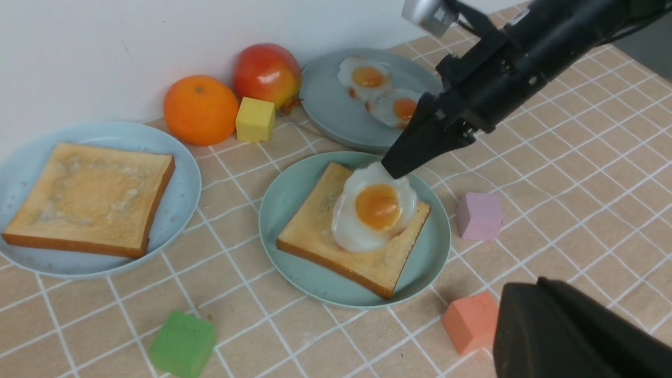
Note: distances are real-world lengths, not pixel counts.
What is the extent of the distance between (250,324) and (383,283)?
120 millimetres

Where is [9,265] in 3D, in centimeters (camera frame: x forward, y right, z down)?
(44.6, -28.3, 6.6)

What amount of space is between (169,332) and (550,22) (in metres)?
0.35

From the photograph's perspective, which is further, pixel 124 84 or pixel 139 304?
pixel 124 84

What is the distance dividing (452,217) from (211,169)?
0.26 metres

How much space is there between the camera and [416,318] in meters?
0.46

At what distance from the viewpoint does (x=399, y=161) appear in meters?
0.44

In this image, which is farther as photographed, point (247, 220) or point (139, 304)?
point (247, 220)

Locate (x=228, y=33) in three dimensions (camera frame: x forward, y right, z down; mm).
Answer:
(558, -117, -169)

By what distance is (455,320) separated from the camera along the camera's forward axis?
432mm

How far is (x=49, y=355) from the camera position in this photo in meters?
0.40

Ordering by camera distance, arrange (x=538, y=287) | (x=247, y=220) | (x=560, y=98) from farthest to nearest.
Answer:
(x=560, y=98) → (x=247, y=220) → (x=538, y=287)

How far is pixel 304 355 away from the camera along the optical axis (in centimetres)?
42.2

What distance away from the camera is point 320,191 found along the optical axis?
0.51m

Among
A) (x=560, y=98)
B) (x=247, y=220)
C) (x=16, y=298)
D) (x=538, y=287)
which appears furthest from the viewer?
(x=560, y=98)

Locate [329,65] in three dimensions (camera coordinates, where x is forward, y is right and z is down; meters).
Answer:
(0.664, -0.009, -0.161)

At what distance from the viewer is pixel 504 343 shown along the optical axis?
11.1 cm

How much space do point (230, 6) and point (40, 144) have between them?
23.7 cm

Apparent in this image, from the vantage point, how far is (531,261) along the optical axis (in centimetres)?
51.0

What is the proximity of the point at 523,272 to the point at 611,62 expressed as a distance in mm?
448

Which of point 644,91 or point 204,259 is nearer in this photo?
point 204,259

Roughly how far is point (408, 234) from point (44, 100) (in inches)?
14.52

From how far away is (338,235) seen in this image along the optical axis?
0.46 m
